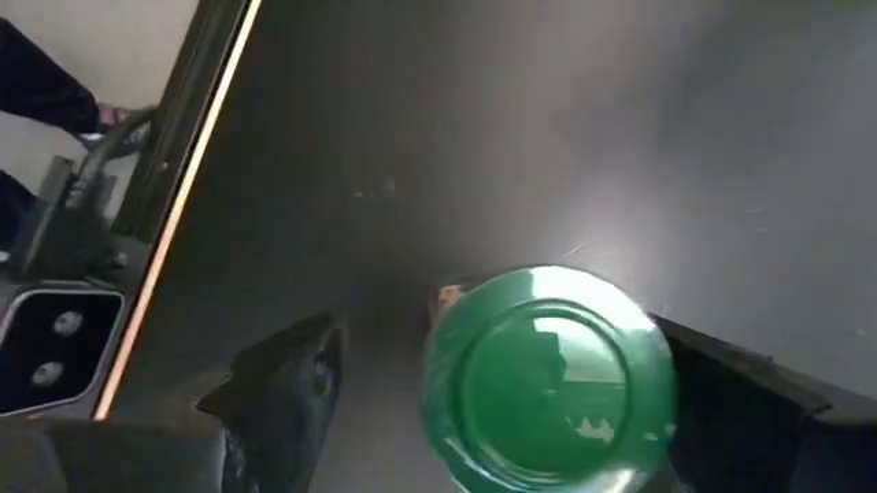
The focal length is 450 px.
How far would the fingers have to move in a straight line to touch the upright green-lidded jar at pixel (550, 377)?
Options: 0.083 meters | 0.021 meters | 0.041 meters
Answer:
0.041 meters
